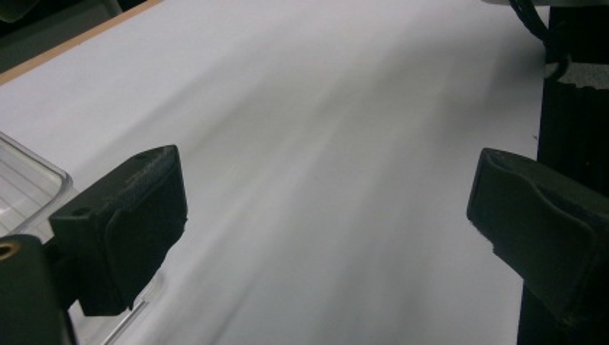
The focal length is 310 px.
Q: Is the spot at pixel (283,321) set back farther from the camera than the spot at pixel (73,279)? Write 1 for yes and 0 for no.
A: 1
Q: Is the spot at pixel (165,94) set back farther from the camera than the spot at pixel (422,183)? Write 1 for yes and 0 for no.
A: 1
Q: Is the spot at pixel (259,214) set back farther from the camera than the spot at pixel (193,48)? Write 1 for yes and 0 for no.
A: 0
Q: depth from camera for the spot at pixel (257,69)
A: 300 mm.
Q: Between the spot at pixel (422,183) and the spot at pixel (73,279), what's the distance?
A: 172 mm.
